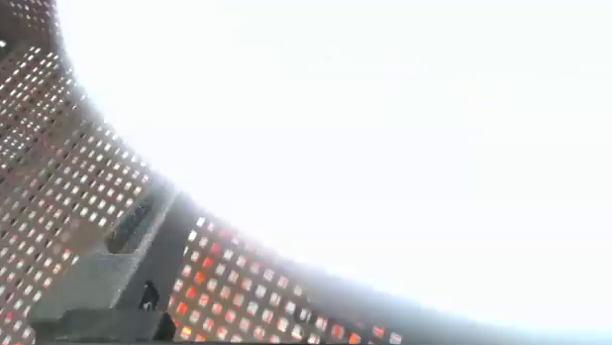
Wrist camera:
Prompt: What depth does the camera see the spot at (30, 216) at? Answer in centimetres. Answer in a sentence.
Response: The spot at (30, 216) is at a depth of 28.7 cm.

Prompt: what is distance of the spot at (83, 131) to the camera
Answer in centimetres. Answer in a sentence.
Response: From the lens, the spot at (83, 131) is about 31.9 cm away.

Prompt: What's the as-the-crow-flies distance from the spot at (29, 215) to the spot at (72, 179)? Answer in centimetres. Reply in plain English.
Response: Straight-line distance, the spot at (29, 215) to the spot at (72, 179): 4.7 cm.

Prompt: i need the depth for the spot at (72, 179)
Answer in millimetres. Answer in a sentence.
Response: The estimated depth of the spot at (72, 179) from the camera is 297 mm.

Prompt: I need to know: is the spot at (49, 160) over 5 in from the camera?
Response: yep

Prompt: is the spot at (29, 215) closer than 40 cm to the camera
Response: yep

